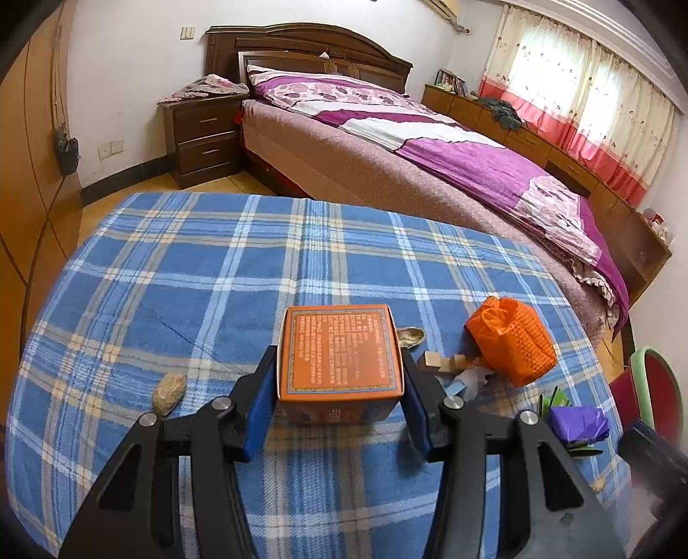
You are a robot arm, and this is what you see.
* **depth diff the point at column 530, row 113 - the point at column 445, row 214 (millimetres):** 1329
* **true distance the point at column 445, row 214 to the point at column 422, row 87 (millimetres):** 2970
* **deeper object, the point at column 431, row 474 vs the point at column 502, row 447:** point at column 431, row 474
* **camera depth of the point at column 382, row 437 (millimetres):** 126
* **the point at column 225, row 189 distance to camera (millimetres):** 1318
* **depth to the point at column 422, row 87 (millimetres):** 2484
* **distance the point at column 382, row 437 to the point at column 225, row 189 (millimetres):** 1503
